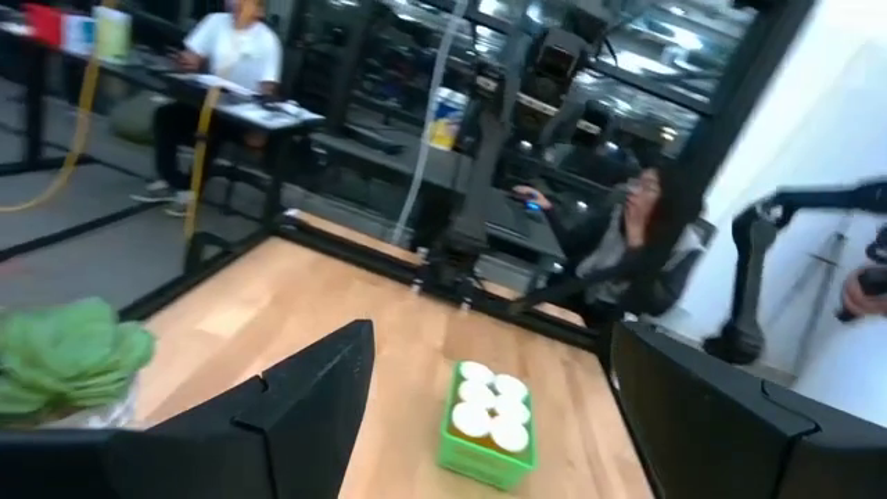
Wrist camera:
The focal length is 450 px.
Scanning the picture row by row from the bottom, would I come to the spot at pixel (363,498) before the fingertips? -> yes
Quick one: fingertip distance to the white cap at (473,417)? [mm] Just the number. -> 445
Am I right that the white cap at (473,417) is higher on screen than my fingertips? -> no
